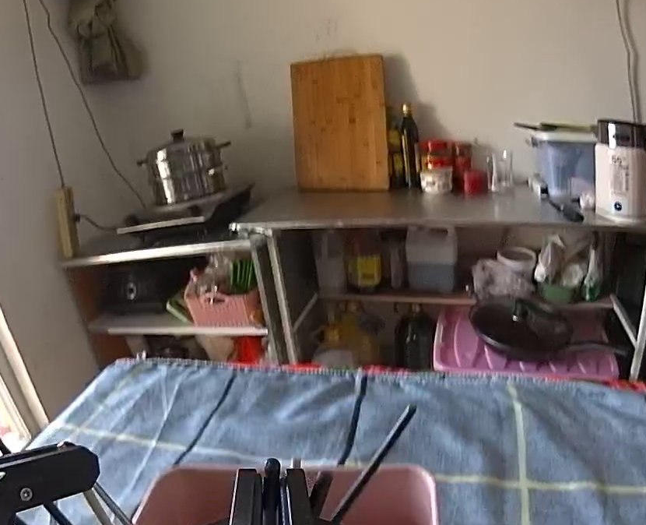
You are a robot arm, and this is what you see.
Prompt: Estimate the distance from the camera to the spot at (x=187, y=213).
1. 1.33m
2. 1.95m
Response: 1

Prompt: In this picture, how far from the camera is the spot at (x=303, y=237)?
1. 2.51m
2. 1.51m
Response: 2

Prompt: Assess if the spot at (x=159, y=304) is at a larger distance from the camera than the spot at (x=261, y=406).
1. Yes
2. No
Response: 1

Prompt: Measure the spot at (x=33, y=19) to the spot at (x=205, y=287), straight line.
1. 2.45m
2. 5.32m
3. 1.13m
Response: 3

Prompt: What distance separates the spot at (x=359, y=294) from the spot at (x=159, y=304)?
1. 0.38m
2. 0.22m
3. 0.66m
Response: 3

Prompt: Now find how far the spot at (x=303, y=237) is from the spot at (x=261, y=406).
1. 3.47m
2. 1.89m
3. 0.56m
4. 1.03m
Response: 4

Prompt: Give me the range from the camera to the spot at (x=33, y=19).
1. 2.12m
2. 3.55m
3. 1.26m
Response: 3

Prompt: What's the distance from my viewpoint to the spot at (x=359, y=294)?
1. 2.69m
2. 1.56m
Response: 2

